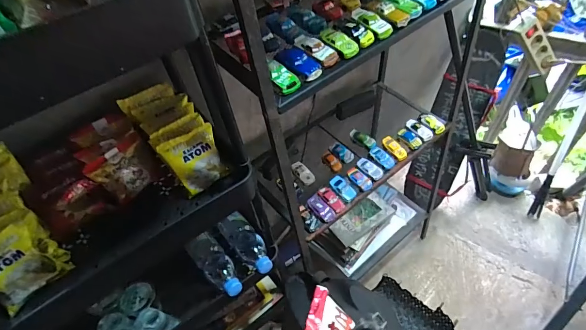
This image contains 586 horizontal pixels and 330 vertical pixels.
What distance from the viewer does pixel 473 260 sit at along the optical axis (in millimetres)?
1358

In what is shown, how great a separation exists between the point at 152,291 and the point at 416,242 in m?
1.095

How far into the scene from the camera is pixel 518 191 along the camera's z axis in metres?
1.586

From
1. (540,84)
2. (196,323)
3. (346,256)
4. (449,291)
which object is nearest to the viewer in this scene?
(196,323)

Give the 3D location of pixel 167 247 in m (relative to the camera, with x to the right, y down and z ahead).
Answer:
(-0.284, 0.191, 0.802)

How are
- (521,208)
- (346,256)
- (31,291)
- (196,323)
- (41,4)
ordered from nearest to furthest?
(41,4)
(31,291)
(196,323)
(346,256)
(521,208)

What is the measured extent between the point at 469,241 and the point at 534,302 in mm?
327

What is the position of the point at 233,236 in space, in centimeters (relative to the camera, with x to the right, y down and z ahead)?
(-13.8, 17.2, 81.9)

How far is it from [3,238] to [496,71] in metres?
1.513

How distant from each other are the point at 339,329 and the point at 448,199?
1418 millimetres

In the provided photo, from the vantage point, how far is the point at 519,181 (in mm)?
1589

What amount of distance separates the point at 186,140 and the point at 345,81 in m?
0.648

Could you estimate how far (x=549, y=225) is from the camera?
1.462 metres

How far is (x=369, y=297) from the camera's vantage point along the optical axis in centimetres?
72.6

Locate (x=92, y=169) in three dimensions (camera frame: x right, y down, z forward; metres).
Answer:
(-0.320, 0.009, 0.579)

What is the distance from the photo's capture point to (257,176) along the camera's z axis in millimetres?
922

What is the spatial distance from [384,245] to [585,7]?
66.34 inches

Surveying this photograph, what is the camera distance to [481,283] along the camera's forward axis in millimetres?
1305

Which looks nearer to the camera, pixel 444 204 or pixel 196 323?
pixel 196 323

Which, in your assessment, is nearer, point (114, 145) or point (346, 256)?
point (114, 145)

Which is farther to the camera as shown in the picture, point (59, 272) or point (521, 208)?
point (521, 208)

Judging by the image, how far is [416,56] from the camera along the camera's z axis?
1.271 metres

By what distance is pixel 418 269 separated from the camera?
1379mm
